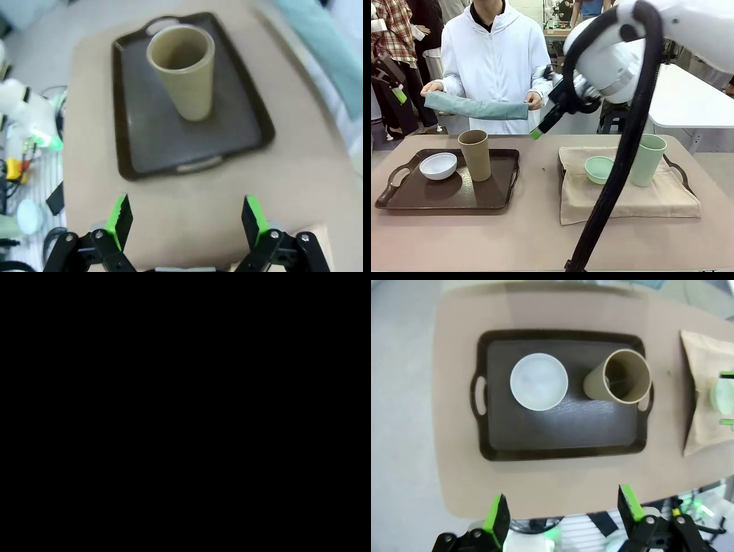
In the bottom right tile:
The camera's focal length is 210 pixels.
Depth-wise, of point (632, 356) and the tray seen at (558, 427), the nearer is point (632, 356).
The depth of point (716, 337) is 22.9 inches.
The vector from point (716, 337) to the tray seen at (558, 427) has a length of 29.5 inches.
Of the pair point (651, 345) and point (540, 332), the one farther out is point (651, 345).
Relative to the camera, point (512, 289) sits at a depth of 16.8 inches.
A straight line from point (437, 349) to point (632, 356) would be 16.1 inches long.
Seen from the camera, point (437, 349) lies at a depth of 15.7 inches.
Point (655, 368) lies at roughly 20.9 inches from the camera.
